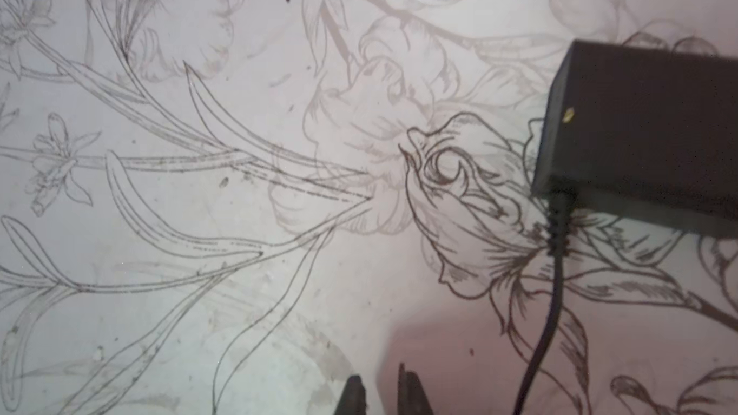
Operator: Give the lateral move that would center the gripper on the black adapter seen at x=676, y=140.
Robot: right: 6.7 centimeters
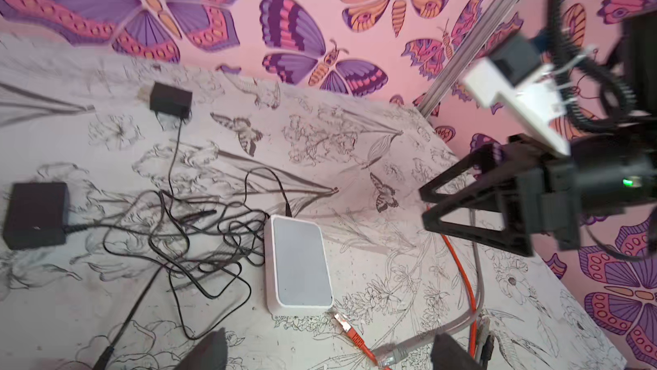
Operator: Give the lateral move that would center the gripper on the power adaptor seen at x=36, y=218.
Robot: left: 23.8 centimeters
